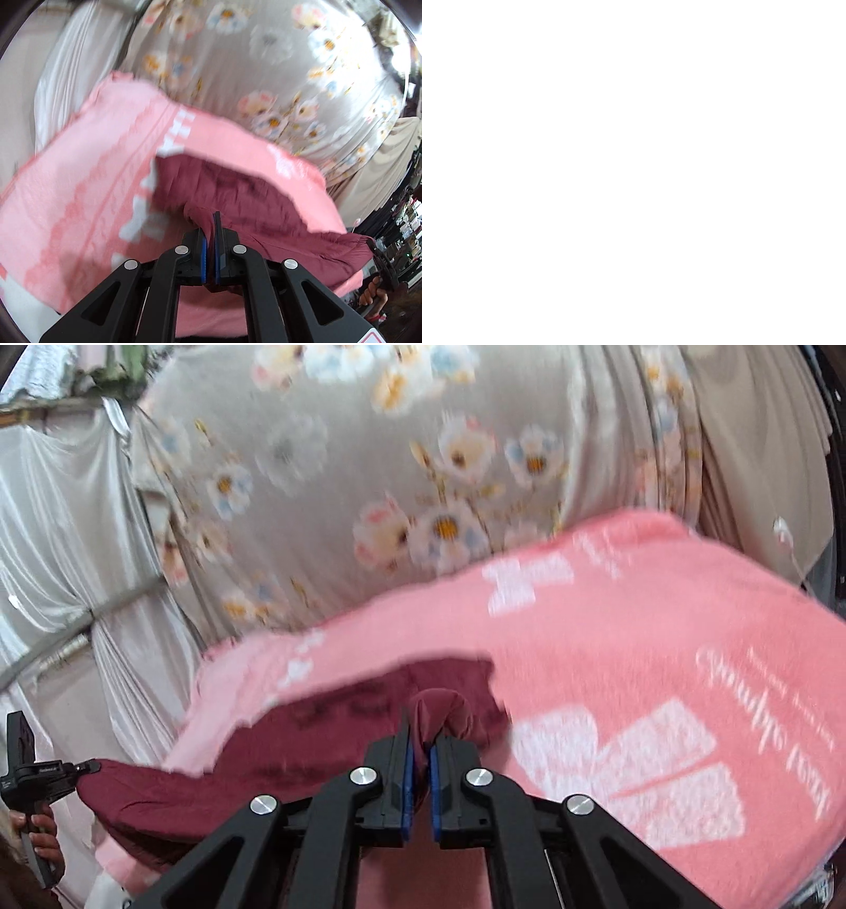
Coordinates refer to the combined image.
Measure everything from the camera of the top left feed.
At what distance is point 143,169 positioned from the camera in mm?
414

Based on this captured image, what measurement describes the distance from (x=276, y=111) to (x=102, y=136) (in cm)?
84.6

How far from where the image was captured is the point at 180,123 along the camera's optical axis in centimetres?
69.0

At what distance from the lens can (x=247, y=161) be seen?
2.405ft

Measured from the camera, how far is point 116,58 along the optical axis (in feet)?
1.64

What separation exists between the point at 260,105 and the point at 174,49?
1.745ft

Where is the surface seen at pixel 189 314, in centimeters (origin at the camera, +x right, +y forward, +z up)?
(-3.9, 21.1, -24.2)

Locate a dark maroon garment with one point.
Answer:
[237, 195]

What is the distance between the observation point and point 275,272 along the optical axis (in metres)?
0.06

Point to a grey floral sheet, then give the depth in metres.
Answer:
[237, 65], 0.632 metres

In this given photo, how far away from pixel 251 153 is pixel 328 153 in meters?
0.69

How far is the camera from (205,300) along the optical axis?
0.24 meters

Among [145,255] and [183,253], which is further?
[145,255]

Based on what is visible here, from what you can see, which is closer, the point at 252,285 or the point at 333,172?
the point at 252,285

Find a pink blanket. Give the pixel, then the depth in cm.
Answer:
[79,185], 28.2 cm

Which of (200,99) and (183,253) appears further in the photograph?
(200,99)

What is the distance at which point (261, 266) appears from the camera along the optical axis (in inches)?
2.37

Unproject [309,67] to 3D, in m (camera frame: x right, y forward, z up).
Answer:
(0.497, 0.581, 0.560)

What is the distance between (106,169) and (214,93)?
0.64 meters

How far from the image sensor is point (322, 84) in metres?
0.64
